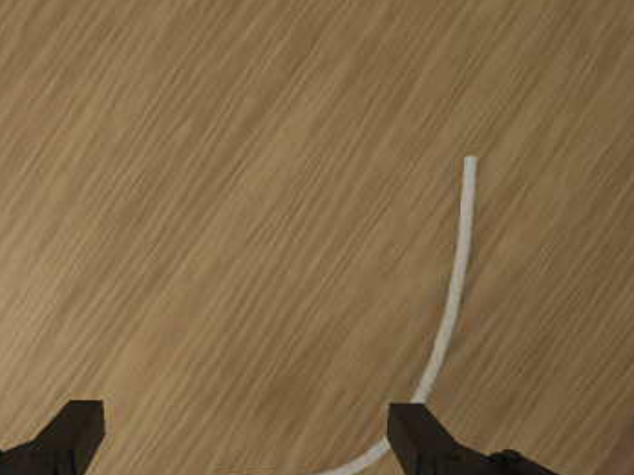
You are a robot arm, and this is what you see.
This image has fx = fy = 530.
1. Lateral offset direction of pixel (92, 307) relative to the TCP: left or right?
left
2. Lateral offset direction of pixel (6, 53) relative to the TCP: left or right?
left
3. find the forward offset of pixel (92, 307) from the fingertips along the gripper's pointing direction
(Unit: centimetres) Round it. Digits only.
7
4. Is it an upward or downward move in the gripper's image to point at pixel (6, 53)?
up
5. How far is pixel (6, 53) in front of your fingers, counting only the direction they point in centimetres? Round it. Digits only.
9
